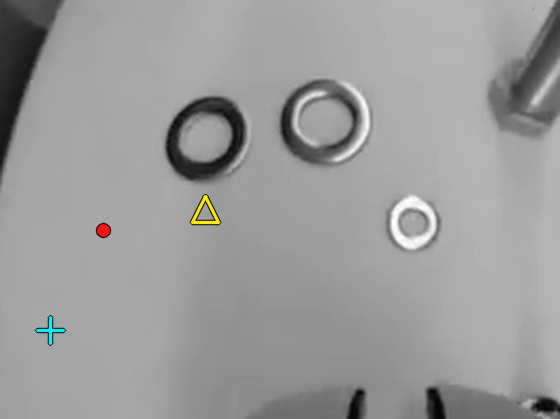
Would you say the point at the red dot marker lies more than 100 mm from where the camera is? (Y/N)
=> Y
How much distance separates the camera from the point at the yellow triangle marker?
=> 173 mm
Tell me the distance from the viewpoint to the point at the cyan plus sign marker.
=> 171 mm
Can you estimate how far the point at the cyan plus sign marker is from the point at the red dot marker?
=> 50 mm
